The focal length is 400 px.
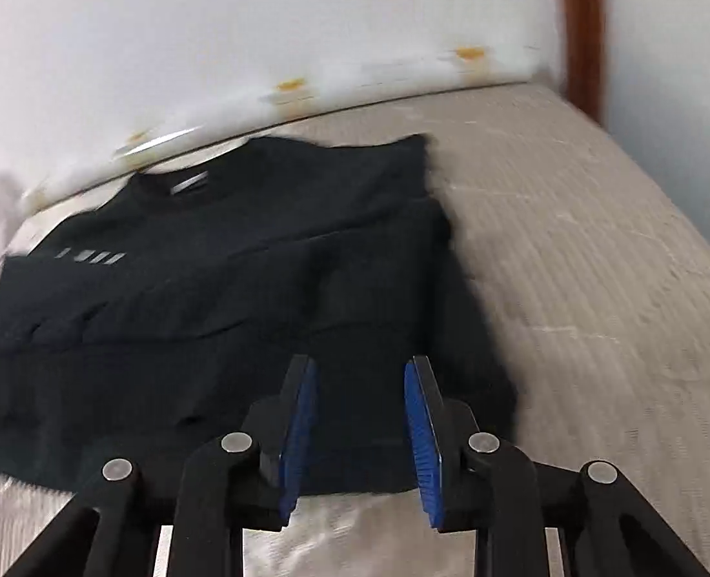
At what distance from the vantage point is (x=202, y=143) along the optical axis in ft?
1.691

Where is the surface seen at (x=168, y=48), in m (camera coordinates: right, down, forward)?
(-0.267, -0.335, 0.449)

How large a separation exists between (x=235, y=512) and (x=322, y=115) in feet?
1.684

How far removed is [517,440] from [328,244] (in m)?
0.168

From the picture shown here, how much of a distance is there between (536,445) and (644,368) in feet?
0.291

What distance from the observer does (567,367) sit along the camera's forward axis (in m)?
0.216

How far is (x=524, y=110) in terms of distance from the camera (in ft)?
1.396

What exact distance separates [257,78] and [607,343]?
532 mm

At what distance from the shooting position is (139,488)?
0.066 m

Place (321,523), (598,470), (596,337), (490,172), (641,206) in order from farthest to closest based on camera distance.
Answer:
(490,172), (641,206), (596,337), (321,523), (598,470)

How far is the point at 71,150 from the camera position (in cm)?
53.0

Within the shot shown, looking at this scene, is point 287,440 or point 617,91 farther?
point 617,91

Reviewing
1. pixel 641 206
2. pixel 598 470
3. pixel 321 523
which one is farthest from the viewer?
pixel 641 206

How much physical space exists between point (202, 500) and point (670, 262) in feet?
1.089

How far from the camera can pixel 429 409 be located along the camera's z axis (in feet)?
0.295

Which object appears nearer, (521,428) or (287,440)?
(287,440)

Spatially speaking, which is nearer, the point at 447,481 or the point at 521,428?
the point at 447,481

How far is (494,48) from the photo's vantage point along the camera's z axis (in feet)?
1.568

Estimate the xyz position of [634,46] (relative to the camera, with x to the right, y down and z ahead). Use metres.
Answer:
(0.376, -0.319, 0.365)

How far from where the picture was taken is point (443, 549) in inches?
6.57

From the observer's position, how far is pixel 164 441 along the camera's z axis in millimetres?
206

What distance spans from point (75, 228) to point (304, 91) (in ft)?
1.148

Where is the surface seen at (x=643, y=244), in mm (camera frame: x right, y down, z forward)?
(231, -32, 259)
